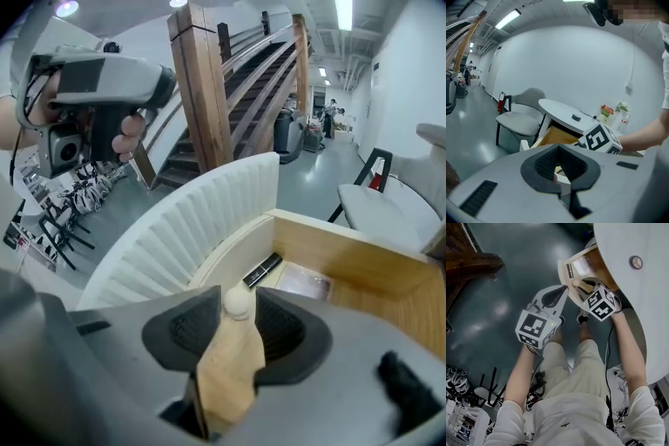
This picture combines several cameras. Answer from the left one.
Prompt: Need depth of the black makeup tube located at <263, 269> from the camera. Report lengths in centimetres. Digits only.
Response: 19.9

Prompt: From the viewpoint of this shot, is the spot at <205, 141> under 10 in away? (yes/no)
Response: No.

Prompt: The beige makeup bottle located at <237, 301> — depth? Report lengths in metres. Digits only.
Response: 0.177

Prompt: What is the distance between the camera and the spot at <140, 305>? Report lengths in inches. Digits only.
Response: 2.3

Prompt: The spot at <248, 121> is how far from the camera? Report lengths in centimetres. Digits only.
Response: 77.8

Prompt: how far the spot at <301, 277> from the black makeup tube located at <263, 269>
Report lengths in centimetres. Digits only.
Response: 6.6

